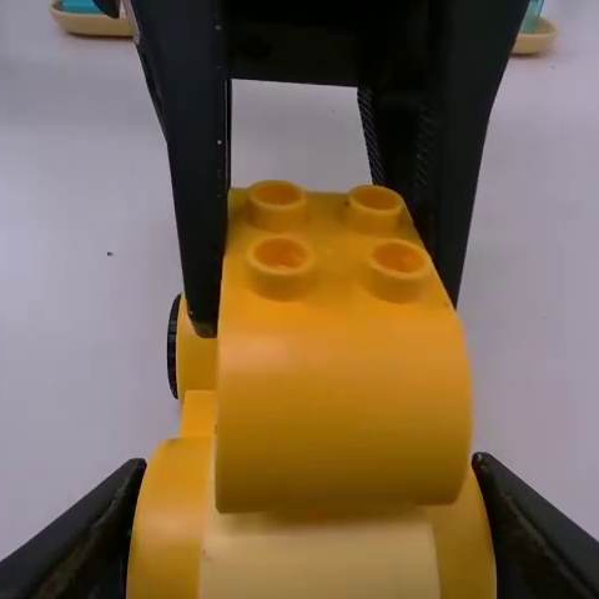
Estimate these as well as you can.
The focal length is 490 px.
Q: The black wheel at (172, 347), relative to the gripper: left side or right side?
A: left
Q: how far do I still have to push forward to be even with the black wheel at (172, 347)
(Unit: m)
A: 0.02
